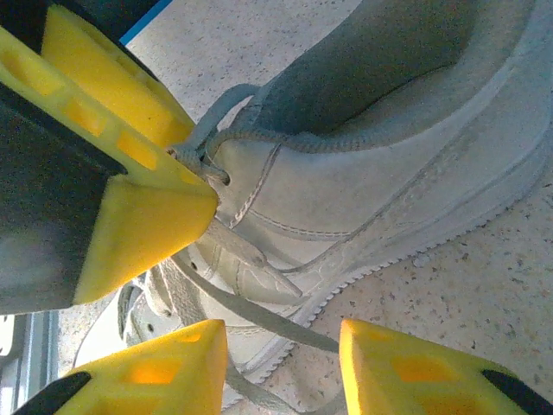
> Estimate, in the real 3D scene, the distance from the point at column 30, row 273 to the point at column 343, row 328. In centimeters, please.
about 7.2 cm
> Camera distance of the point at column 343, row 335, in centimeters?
about 8.8 cm
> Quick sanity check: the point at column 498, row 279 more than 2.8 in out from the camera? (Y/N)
Y
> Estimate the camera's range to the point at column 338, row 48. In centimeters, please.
about 13.0 cm
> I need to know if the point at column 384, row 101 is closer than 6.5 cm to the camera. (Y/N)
N
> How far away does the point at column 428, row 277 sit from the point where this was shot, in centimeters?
about 16.3 cm
